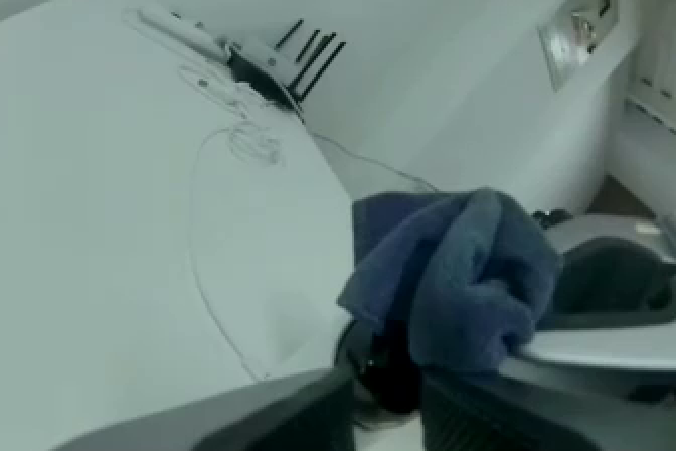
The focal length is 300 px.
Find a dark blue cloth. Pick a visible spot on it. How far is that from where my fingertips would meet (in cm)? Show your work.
Where the fingertips would meet: at (393, 359), depth ≈ 11.0 cm
Dark blue cloth: at (463, 272), depth ≈ 8.5 cm
Forward = object depth − fingertip depth = 8.5 − 11.0 = -2.5 cm
Right of the fingertips ≈ 1.8 cm
Down from the fingertips ≈ -3.8 cm
Total distance = √(forward² + right² + down²) = √((-2.5)² + 1.8² + (-3.8)²) = 4.9 cm
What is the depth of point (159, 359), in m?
0.143
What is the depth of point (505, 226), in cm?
8.8
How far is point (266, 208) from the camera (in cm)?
34.4
